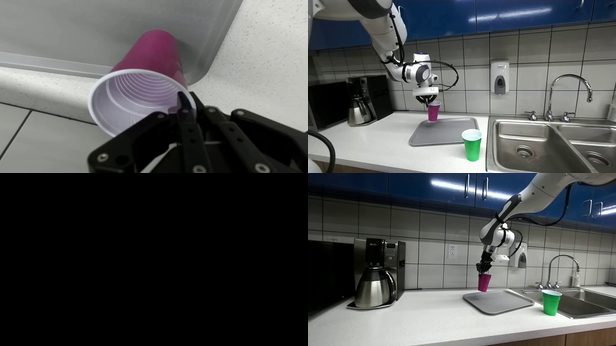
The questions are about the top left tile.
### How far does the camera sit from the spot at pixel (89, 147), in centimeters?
39.3 cm

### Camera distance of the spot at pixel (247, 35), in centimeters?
30.1 cm

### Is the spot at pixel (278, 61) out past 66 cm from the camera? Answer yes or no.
no

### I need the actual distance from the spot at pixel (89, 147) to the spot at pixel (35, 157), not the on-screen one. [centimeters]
9.9 cm

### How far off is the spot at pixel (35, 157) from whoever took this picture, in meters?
0.337 m

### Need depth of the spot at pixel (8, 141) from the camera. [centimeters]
33.4 cm

